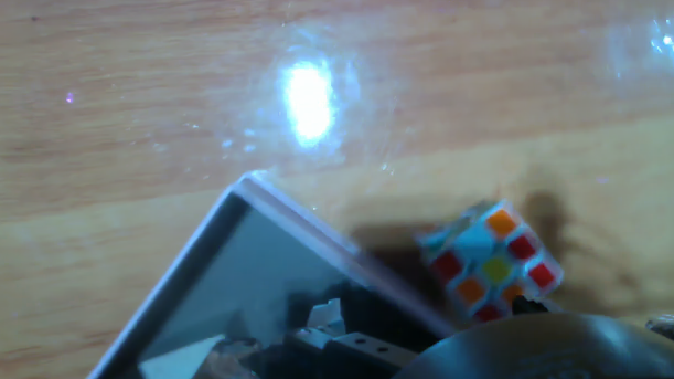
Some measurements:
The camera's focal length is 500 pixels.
- What's the distance to the spot at pixel column 271, row 141 from the camera position? Answer in a sentence.
- The camera is 0.325 m from the spot at pixel column 271, row 141.
- What is the distance between the camera and the spot at pixel column 232, row 127? Tell me briefly.
- Somewhere near 0.324 m.
- I'd like the distance from the camera to the spot at pixel column 36, row 137. Answer in a sentence.
- I'd say 0.322 m.
- Is distance camera to the spot at pixel column 34, row 168 smaller than 0.22 m? (yes/no)
- No.
